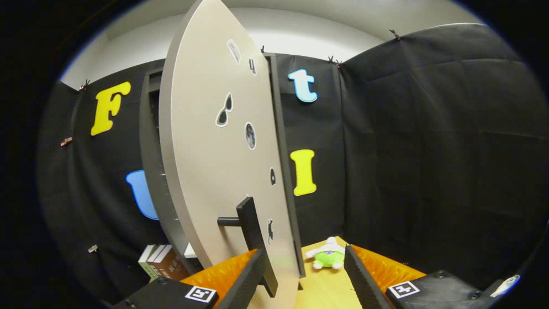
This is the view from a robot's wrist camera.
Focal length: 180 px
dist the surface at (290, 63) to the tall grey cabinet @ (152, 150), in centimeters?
The surface at (290, 63) and the tall grey cabinet @ (152, 150) sit about 100.0 centimeters from each other.
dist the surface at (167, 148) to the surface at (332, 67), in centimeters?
The surface at (167, 148) and the surface at (332, 67) sit about 132.4 centimeters from each other.
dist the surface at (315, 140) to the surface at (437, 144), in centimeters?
The surface at (315, 140) and the surface at (437, 144) sit about 71.6 centimeters from each other.
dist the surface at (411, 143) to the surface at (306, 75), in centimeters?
The surface at (411, 143) and the surface at (306, 75) sit about 79.4 centimeters from each other.
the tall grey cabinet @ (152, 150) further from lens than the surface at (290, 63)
No
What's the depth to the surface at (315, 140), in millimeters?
The range from the camera to the surface at (315, 140) is 1112 millimeters.
